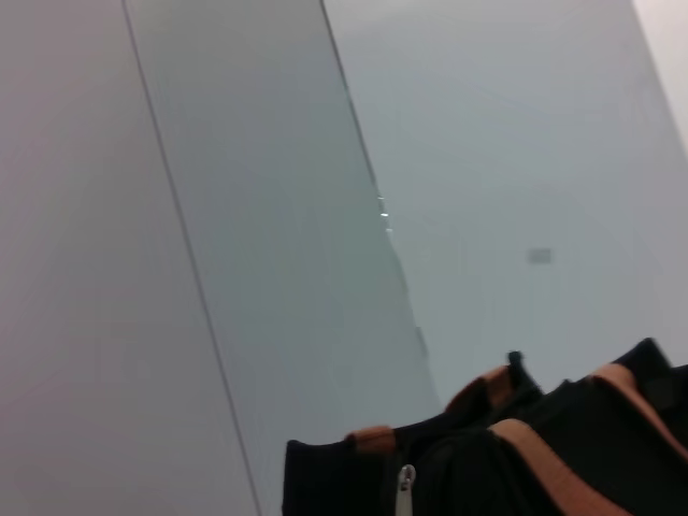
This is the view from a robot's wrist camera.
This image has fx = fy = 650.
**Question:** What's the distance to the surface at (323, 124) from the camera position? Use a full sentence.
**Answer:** As far as I can tell, the surface at (323, 124) is 0.903 m from the camera.

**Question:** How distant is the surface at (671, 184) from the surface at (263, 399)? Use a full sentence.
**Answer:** The surface at (671, 184) lies at a distance from the surface at (263, 399) of about 0.582 m.

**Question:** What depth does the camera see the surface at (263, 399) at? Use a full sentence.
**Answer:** The picture puts the surface at (263, 399) at a depth of 0.654 m.

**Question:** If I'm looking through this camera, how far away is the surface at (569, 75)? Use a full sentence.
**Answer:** From the viewpoint of this photo, the surface at (569, 75) is 0.881 m away.

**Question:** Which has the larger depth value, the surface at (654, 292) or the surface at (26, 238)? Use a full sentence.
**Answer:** Given the surface at (654, 292) and the surface at (26, 238), the farther one from the lens is the surface at (654, 292).

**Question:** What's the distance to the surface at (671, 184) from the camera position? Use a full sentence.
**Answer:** The surface at (671, 184) lies at roughly 0.841 m from the camera.

